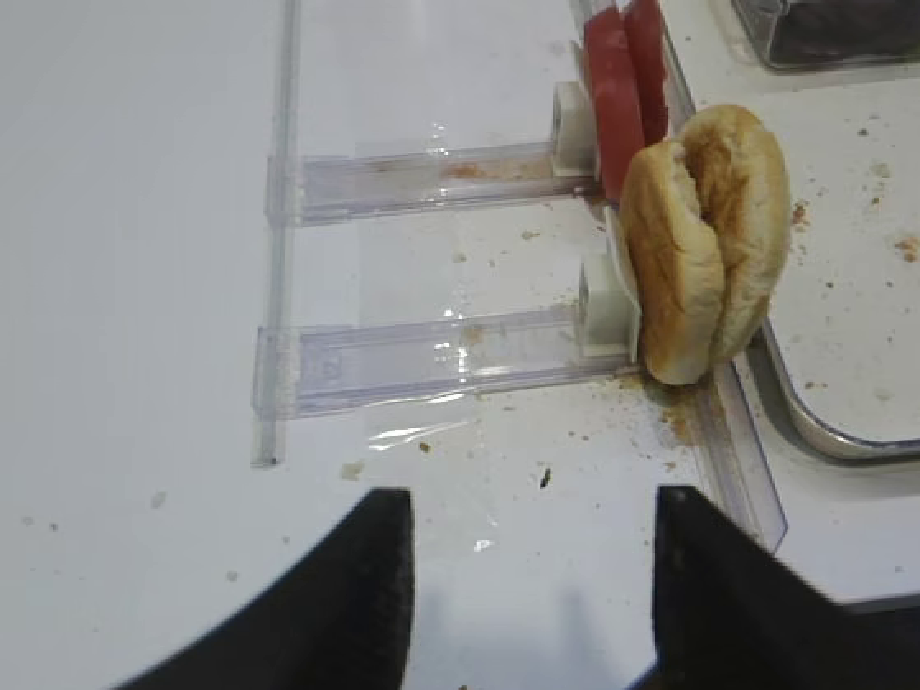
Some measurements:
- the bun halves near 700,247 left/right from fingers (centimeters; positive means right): +5.5
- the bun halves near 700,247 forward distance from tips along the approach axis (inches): 5.9
